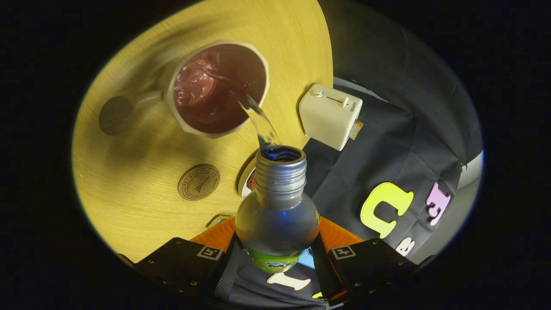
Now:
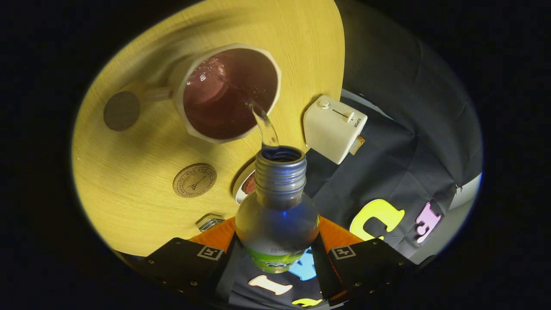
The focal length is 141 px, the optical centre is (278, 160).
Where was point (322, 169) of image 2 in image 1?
[324, 157]
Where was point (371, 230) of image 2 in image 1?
[382, 216]
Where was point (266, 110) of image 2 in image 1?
[258, 102]
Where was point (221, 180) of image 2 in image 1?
[225, 179]
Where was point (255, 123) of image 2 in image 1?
[249, 116]
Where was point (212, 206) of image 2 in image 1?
[220, 206]
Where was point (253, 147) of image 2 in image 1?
[252, 141]
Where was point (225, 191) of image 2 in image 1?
[230, 190]
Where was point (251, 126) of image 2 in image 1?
[245, 118]
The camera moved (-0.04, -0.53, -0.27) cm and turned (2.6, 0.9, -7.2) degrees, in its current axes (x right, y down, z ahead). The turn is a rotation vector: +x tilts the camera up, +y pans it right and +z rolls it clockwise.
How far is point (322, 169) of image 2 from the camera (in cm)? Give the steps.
Same point in image 1: (324, 157)
Lens distortion: small
Corrected for the turn = (324, 157) rotated by (-2.6, -0.9, 7.2) degrees = (321, 169)
Shift in x = 321 − 322 = -1 px, too small to triangulate
Depth by eye ≈ 61.2 cm
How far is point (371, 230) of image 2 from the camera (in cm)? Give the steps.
Same point in image 1: (382, 216)
Lens distortion: too large to triangulate
Depth by eye ≈ 48.7 cm
